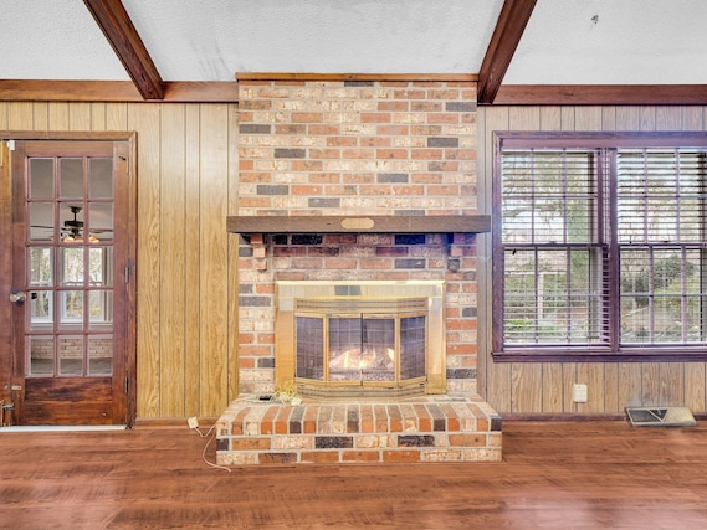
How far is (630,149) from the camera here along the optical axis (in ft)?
9.47

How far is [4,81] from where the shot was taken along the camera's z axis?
281 centimetres

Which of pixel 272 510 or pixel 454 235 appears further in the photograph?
pixel 454 235

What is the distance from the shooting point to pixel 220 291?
2887 mm

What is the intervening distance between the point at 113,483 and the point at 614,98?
3.88 m

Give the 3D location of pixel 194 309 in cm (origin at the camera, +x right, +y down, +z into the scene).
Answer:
(-111, 31, 289)

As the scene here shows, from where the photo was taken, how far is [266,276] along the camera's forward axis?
8.88 feet

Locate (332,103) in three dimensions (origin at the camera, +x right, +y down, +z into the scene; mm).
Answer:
(-137, -1067, 2692)

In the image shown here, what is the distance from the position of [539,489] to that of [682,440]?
129 centimetres

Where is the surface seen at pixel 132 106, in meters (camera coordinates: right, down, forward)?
(-1.53, -1.11, 2.87)

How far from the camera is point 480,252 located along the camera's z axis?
113 inches

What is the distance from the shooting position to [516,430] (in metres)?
2.74

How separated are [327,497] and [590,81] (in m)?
3.08

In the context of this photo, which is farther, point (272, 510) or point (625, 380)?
point (625, 380)

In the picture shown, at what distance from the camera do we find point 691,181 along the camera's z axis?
2898 millimetres

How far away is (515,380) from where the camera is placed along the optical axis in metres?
2.89

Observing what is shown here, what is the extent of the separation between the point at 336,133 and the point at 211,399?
203 cm

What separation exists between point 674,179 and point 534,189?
1.02 meters

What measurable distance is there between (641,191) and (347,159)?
7.02 ft

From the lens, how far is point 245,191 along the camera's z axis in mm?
2678
